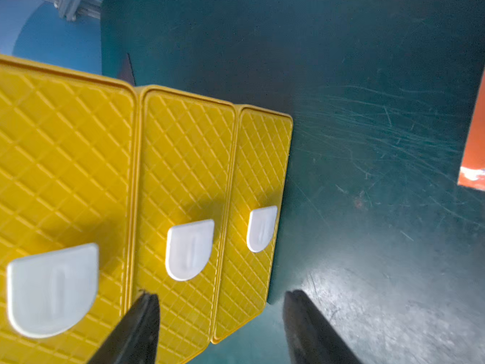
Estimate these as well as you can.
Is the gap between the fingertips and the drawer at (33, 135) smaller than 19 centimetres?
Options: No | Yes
Yes
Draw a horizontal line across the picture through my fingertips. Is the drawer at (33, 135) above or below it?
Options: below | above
above
